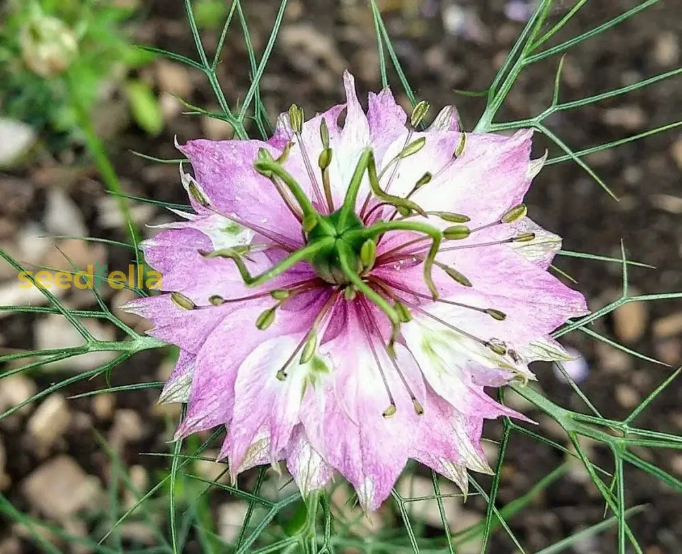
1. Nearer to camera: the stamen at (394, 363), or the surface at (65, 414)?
Closer: the stamen at (394, 363)
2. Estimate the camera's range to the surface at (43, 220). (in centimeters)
I'd estimate 22.8 centimeters.
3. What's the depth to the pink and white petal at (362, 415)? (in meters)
0.116 meters from the camera.
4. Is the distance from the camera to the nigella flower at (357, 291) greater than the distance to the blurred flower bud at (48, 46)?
no
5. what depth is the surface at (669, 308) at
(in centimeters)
23.3 centimeters, roughly.
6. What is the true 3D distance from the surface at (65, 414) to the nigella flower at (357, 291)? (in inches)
Around 4.3 inches.
